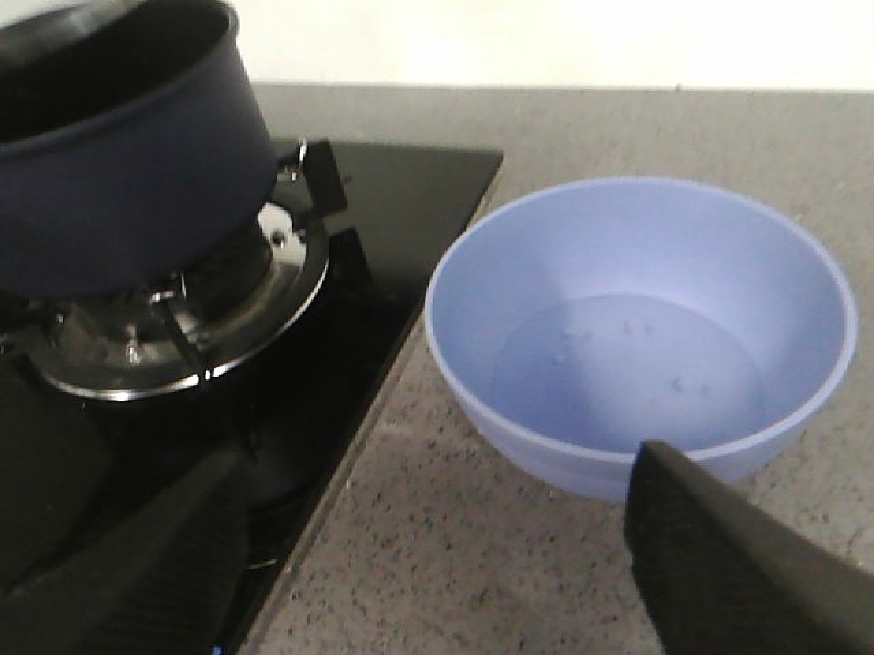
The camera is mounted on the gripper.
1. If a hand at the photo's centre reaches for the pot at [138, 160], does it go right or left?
Left.
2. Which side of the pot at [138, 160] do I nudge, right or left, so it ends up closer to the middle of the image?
Left.
